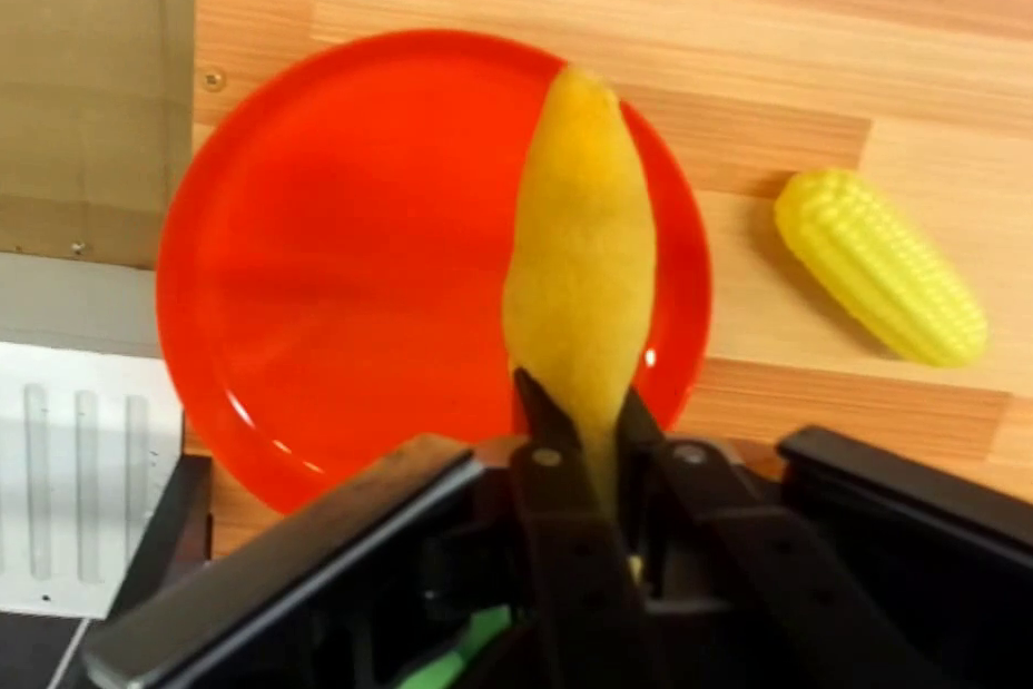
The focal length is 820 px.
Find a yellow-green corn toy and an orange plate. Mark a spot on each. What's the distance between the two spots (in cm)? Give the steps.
Yellow-green corn toy: pixel (866, 253), depth: about 26.3 cm
Orange plate: pixel (336, 242), depth: about 28.5 cm
Gap in the image plane: about 17.4 cm
Depth gap = 28.5 - 26.3 = 2.2 cm
Distance = sqrt(gap in the image plane^2 + depth gap^2) = sqrt(17.4^2 + 2.2^2) = 17.5 cm
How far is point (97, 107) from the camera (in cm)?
36.0
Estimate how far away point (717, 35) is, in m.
0.267
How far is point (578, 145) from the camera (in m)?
0.152
